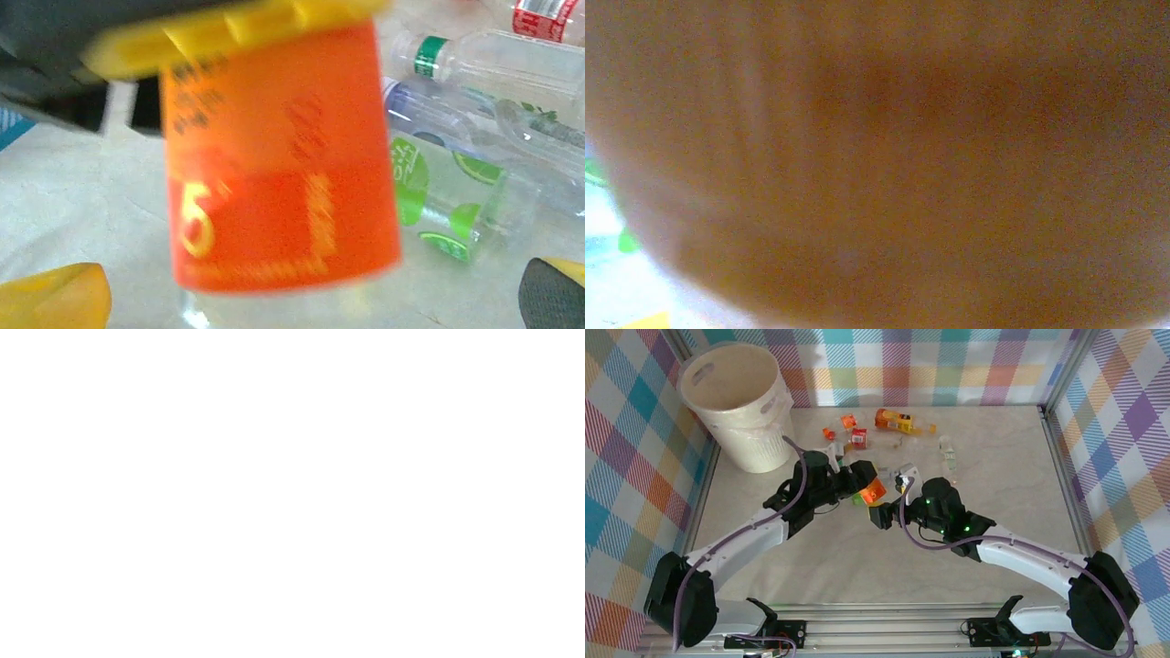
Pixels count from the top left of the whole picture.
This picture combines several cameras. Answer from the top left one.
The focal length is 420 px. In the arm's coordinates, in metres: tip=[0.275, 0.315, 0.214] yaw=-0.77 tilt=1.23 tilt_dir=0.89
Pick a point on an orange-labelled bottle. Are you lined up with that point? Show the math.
Orange-labelled bottle: at (281, 178)
Where the gripper would land, going straight down: (314, 283)
Gap right in the image ≈ 0.000 m
Gap up in the image ≈ 0.010 m
Image right, in the arm's axes = (cos(yaw), sin(yaw)) = (cos(-0.77), sin(-0.77)) = (0.718, -0.696)
Image up, in the arm's axes = (-sin(yaw), cos(yaw)) = (0.696, 0.718)
Move = gap right × image right + gap up × image up = 0.000 × (0.718, -0.696) + 0.010 × (0.696, 0.718) = (0.007, 0.007) m
Goal = tip + move = (0.275, 0.315) + (0.007, 0.007) = (0.282, 0.322) m
Distance to move = √(0.007² + 0.007²) = 0.010 m
Lined up (within 0.02 m)? 0.010 < 0.02, so yes
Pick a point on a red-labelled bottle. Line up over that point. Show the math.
Red-labelled bottle: at (551, 3)
Where the gripper would land, going straight down: (314, 283)
Gap right in the image ≈ 0.169 m
Gap up in the image ≈ 0.267 m
Image right, in the arm's axes = (cos(yaw), sin(yaw)) = (cos(-0.77), sin(-0.77)) = (0.718, -0.696)
Image up, in the arm's axes = (-sin(yaw), cos(yaw)) = (0.696, 0.718)
Move = gap right × image right + gap up × image up = 0.169 × (0.718, -0.696) + 0.267 × (0.696, 0.718) = (0.307, 0.074) m
Goal = tip + move = (0.275, 0.315) + (0.307, 0.074) = (0.582, 0.389) m
Distance to move = √(0.307² + 0.074²) = 0.316 m
Already lined up (within 0.02 m)? 0.316 ≥ 0.02, so no
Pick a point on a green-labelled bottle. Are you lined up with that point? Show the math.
Green-labelled bottle: at (440, 200)
Where the gripper would land, going straight down: (314, 283)
Gap right in the image ≈ 0.043 m
Gap up in the image ≈ 0.102 m
Image right, in the arm's axes = (cos(yaw), sin(yaw)) = (cos(-0.77), sin(-0.77)) = (0.718, -0.696)
Image up, in the arm's axes = (-sin(yaw), cos(yaw)) = (0.696, 0.718)
Move = gap right × image right + gap up × image up = 0.043 × (0.718, -0.696) + 0.102 × (0.696, 0.718) = (0.102, 0.043) m
Goal = tip + move = (0.275, 0.315) + (0.102, 0.043) = (0.377, 0.358) m
Distance to move = √(0.102² + 0.043²) = 0.111 m
Lined up (within 0.02 m)? 0.111 ≥ 0.02, so no
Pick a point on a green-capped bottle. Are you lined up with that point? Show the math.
Green-capped bottle: at (493, 61)
Where the gripper would land, going straight down: (314, 283)
Gap right in the image ≈ 0.108 m
Gap up in the image ≈ 0.218 m
Image right, in the arm's axes = (cos(yaw), sin(yaw)) = (cos(-0.77), sin(-0.77)) = (0.718, -0.696)
Image up, in the arm's axes = (-sin(yaw), cos(yaw)) = (0.696, 0.718)
Move = gap right × image right + gap up × image up = 0.108 × (0.718, -0.696) + 0.218 × (0.696, 0.718) = (0.229, 0.081) m
Goal = tip + move = (0.275, 0.315) + (0.229, 0.081) = (0.504, 0.396) m
Distance to move = √(0.229² + 0.081²) = 0.243 m
Lined up (within 0.02 m)? 0.243 ≥ 0.02, so no
